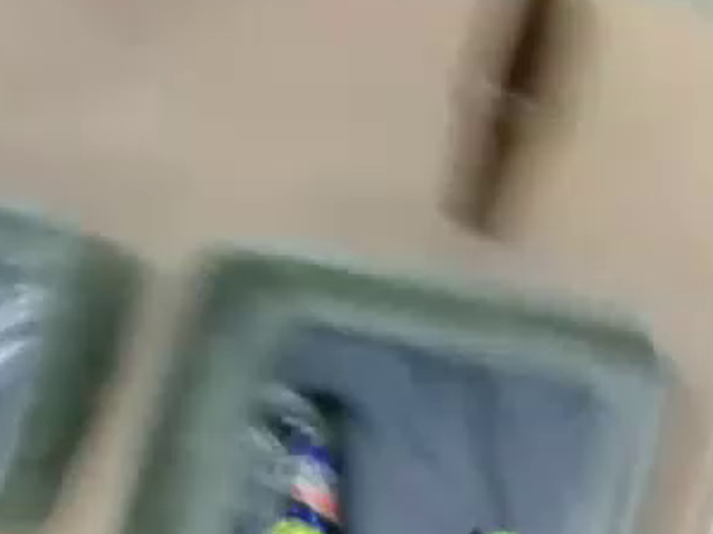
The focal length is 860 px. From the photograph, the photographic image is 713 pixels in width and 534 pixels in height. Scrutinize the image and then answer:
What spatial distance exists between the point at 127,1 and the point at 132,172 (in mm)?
183

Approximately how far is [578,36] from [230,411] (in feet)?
1.191

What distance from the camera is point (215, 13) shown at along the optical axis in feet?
2.336

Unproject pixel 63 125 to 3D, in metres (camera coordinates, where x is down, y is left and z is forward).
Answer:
(-0.127, 0.250, 0.720)

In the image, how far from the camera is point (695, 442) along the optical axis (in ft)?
1.637

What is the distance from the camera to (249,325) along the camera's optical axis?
1.873 feet

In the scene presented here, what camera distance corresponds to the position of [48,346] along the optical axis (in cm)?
55.2

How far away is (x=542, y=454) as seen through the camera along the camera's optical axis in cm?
51.4

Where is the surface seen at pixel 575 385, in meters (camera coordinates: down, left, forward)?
(0.069, -0.135, 0.519)

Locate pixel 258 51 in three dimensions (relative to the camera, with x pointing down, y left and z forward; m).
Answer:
(-0.174, 0.074, 0.684)

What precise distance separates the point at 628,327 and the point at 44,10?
621 mm

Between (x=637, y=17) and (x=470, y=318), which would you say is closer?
(x=470, y=318)

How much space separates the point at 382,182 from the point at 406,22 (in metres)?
0.136

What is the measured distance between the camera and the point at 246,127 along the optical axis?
663 millimetres

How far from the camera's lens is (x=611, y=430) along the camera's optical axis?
48.2cm

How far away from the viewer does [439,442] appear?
535mm

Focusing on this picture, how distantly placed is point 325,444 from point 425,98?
10.25 inches

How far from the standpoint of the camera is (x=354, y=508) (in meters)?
0.535

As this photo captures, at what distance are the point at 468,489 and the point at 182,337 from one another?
0.657ft

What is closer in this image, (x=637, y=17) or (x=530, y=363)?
(x=530, y=363)
